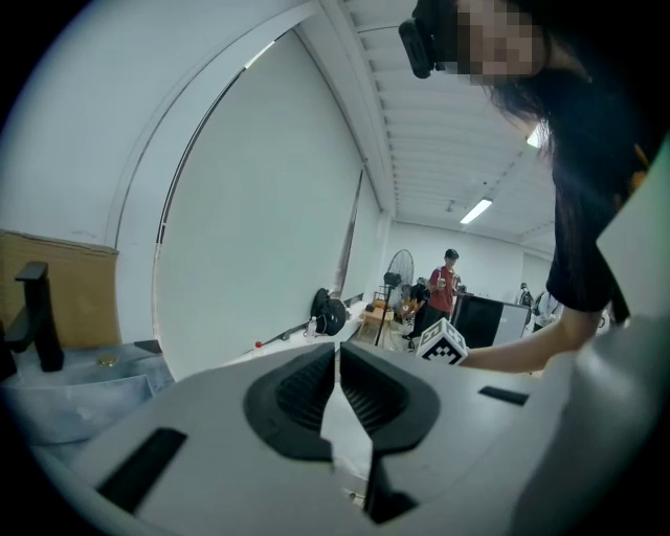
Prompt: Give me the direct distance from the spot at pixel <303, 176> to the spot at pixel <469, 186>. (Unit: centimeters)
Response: 276.8 cm

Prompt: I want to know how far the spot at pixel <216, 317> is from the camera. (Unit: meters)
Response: 0.577 m

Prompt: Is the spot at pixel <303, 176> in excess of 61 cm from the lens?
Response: yep

